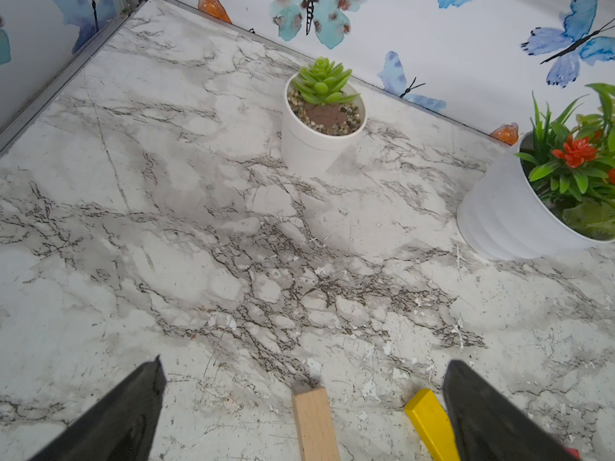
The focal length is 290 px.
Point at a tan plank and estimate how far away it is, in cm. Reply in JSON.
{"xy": [312, 408], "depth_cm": 24.8}
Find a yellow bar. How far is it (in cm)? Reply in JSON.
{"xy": [426, 412], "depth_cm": 26.9}
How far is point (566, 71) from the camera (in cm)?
41.7
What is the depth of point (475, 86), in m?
0.465
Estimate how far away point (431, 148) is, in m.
0.445
